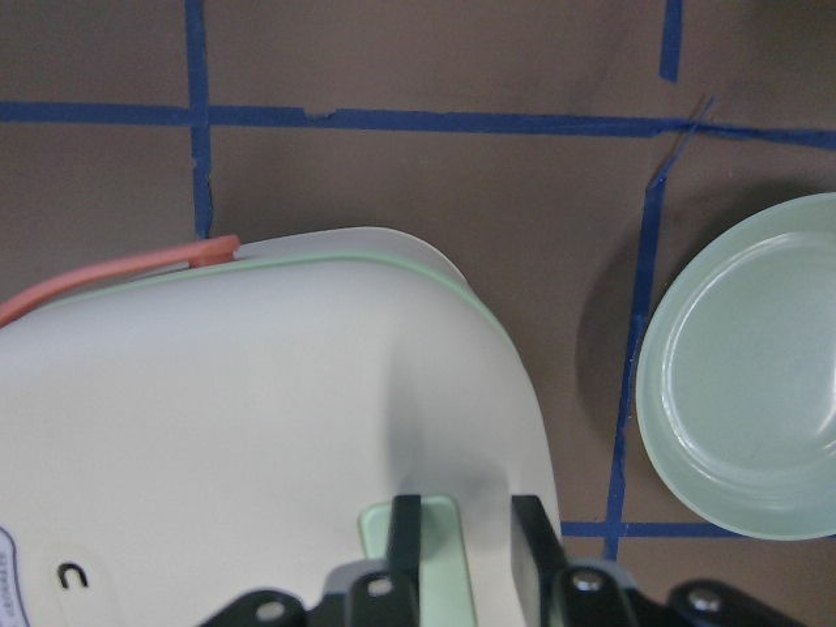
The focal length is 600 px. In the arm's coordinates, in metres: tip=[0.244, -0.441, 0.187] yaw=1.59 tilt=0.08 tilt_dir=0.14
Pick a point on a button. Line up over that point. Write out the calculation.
Button: at (444, 559)
Spot straight below the gripper: (464, 518)
Error right in the picture ~ -0.005 m
Error up in the picture ~ -0.011 m
Picture right, in the arm's axes = (cos(yaw), sin(yaw)) = (cos(1.59), sin(1.59)) = (-0.019, 1.000)
Picture up, in the arm's axes = (-sin(yaw), cos(yaw)) = (-1.000, -0.019)
Move = error right * picture right + error up * picture up = -0.005 * (-0.019, 1.000) + (-0.011) * (-1.000, -0.019) = (0.011, -0.005) m
New position = tip + move = (0.244, -0.441) + (0.011, -0.005) = (0.255, -0.446) m
Length of the move = sqrt(0.011**2 + (-0.005)**2) = 0.012 m
Lined up before the move (within 0.02 m)? 0.012 < 0.02, so yes
